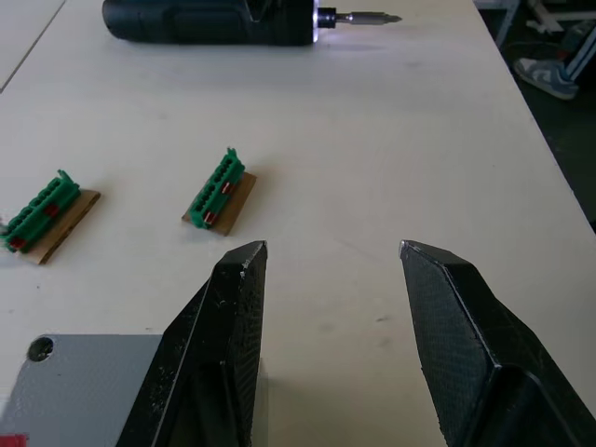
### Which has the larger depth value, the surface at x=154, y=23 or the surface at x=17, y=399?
the surface at x=154, y=23

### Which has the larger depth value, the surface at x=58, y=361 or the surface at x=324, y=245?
the surface at x=324, y=245

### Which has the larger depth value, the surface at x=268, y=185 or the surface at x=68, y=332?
the surface at x=268, y=185

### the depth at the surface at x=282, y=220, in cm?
roughly 20.4 cm

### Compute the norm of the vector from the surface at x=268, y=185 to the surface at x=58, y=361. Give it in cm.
roughly 13.8 cm

